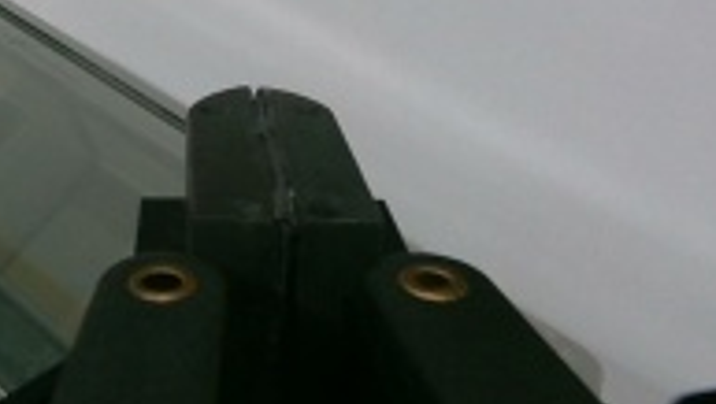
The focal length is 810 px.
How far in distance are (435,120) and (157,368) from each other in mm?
206

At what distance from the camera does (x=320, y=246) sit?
0.079m

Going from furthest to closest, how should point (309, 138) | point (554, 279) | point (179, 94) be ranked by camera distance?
point (179, 94) > point (554, 279) > point (309, 138)

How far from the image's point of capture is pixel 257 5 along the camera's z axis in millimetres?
278

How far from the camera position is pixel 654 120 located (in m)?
0.260

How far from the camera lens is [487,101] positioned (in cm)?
26.2

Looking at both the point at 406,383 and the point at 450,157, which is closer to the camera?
the point at 406,383

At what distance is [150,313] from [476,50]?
8.69 inches

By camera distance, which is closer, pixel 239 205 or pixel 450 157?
pixel 239 205

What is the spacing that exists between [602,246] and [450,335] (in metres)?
0.183

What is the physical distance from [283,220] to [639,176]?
193 mm

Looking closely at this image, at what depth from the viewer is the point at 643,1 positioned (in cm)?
27.9

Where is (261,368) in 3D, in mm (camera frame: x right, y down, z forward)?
(-10, 16, 80)

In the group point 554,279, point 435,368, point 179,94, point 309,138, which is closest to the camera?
point 435,368

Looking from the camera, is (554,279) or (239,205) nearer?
(239,205)

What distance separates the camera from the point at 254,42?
0.888 feet

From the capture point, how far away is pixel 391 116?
25.8cm

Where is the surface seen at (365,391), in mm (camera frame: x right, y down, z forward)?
(0, 17, 76)

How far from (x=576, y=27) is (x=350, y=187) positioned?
209 millimetres

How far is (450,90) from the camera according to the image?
0.864 ft

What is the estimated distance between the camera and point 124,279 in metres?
0.068

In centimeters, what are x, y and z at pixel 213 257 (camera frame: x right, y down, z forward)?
(-1.4, 0.5, 7.7)

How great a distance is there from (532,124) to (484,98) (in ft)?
0.053
